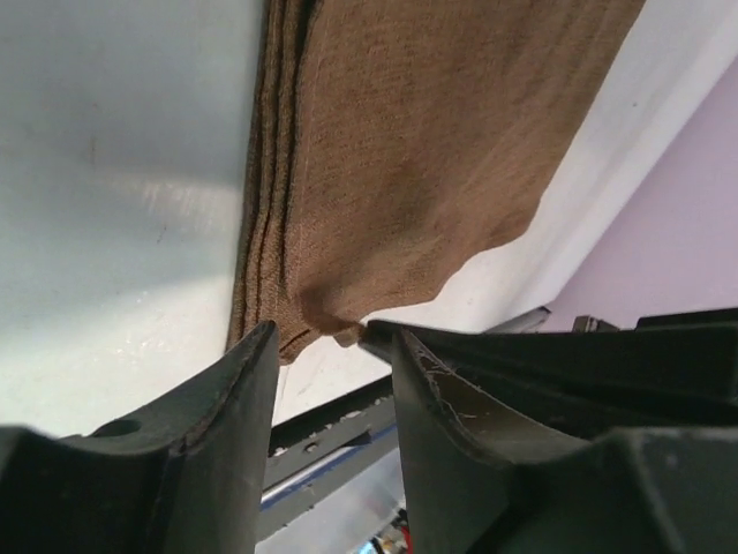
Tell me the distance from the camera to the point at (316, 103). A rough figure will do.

13 centimeters

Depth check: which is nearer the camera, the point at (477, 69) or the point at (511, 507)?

the point at (511, 507)

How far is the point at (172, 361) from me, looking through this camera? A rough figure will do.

16 centimeters

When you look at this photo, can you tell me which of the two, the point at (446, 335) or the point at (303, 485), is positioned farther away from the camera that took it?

the point at (303, 485)

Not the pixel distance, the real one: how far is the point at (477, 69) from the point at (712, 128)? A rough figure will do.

72 centimeters

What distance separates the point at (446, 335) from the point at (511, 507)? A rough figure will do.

13 centimeters

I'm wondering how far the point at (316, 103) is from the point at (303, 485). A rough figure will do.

30 centimeters

